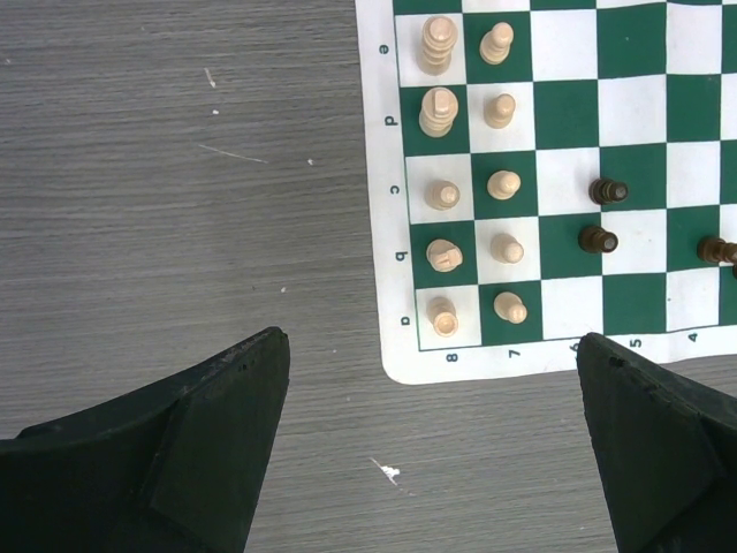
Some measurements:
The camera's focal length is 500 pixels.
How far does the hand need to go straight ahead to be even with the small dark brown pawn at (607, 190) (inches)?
5.0

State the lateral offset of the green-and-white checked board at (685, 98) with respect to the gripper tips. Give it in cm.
14.2 right

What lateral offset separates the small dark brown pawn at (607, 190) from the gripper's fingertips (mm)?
93 right

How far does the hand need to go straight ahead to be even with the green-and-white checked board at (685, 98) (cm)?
17.7

